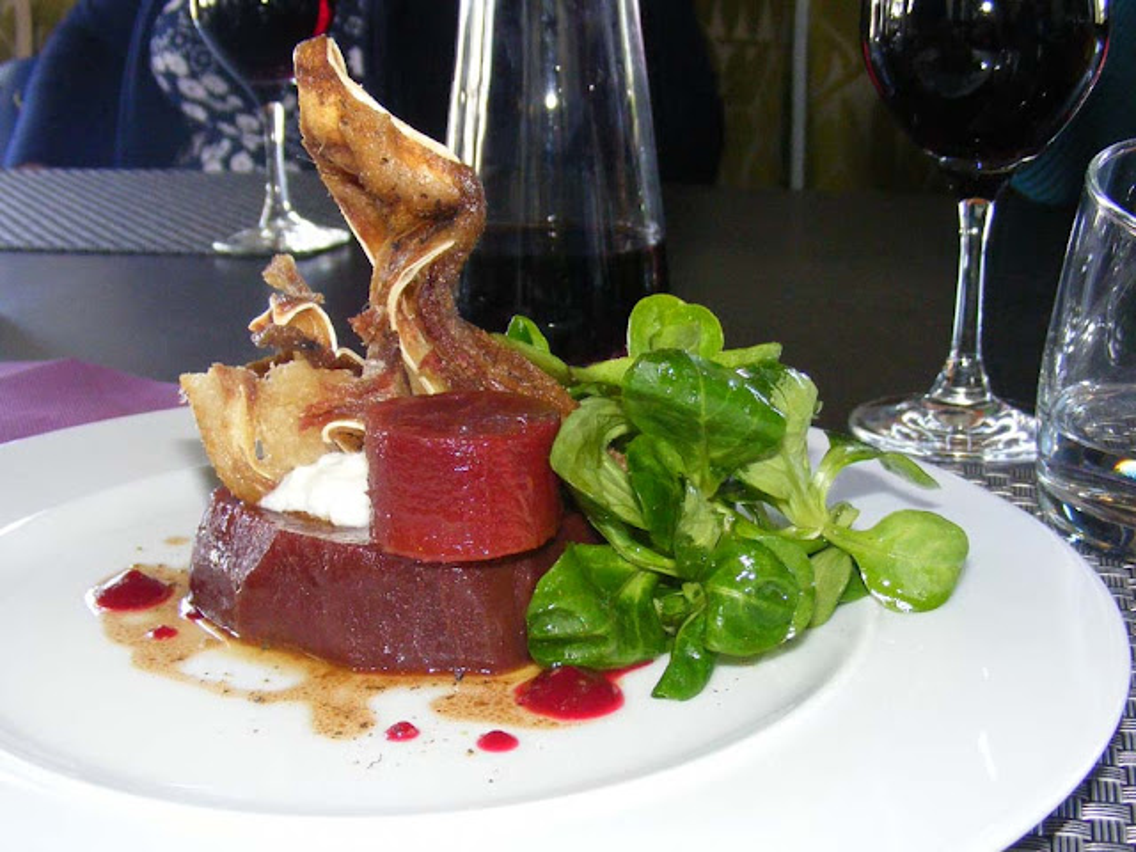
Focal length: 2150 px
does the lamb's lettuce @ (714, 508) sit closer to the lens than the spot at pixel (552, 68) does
Yep
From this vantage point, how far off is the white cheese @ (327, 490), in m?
0.552 metres or so.
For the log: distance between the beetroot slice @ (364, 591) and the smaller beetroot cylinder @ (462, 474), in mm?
~45 millimetres
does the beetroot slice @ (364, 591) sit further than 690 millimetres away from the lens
Nope
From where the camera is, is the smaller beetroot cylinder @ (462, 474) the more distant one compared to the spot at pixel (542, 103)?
Nope
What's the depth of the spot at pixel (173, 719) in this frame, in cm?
Approximately 49.9 centimetres.
